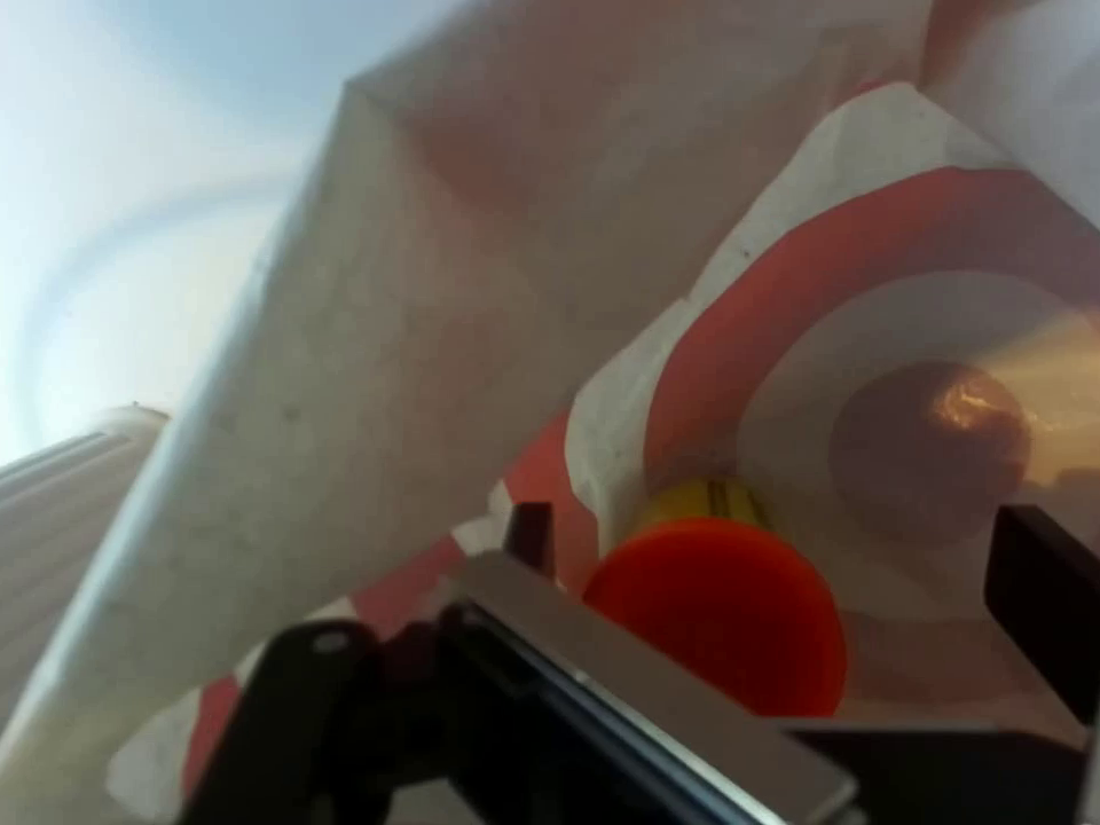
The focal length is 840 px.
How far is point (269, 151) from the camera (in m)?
0.200
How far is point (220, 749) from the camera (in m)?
0.083
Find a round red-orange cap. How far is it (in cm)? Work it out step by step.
Pixel: (732, 619)
Edges: (632, 538), (845, 677)
Apparent size = √((845 - 632)² + (677 - 538)²) = 254 px
Real size ≈ 4.5 cm
Distance = focal length · real size / apparent size = 840 · 4.5 / 254 = 14.9 cm
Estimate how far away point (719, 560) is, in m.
0.152
